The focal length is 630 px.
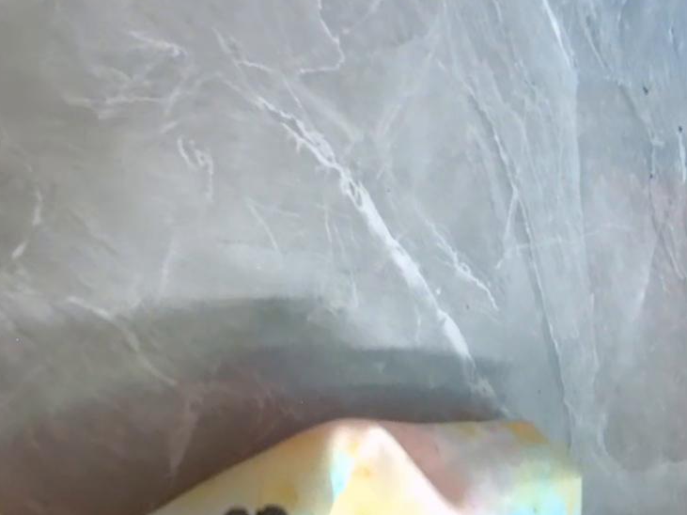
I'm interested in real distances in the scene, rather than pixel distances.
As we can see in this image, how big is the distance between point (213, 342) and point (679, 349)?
29.7 cm

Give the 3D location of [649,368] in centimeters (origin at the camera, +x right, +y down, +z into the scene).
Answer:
(14.6, 4.8, 34.2)

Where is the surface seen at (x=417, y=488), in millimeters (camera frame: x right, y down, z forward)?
(16, 52, 167)

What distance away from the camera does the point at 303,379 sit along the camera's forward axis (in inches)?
6.94

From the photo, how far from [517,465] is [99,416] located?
127 millimetres

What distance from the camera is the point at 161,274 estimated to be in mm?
141

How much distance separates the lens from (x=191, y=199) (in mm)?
145

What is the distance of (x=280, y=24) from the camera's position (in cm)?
15.8

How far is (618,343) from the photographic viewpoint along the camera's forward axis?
31.4 centimetres

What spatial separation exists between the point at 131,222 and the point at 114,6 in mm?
44

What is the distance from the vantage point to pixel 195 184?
14.5 cm

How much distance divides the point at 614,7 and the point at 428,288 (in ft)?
0.546

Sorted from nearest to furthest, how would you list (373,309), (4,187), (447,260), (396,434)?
1. (4,187)
2. (396,434)
3. (373,309)
4. (447,260)

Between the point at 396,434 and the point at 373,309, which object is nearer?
the point at 396,434

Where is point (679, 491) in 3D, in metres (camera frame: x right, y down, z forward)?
(0.174, 0.113, 0.379)

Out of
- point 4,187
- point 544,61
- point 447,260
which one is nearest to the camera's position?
point 4,187

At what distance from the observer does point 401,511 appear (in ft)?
0.540

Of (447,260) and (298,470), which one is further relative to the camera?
(447,260)

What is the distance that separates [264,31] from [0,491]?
113 mm

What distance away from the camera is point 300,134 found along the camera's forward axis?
0.546 feet

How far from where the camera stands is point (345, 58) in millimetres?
176

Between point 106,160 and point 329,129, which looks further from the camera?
point 329,129
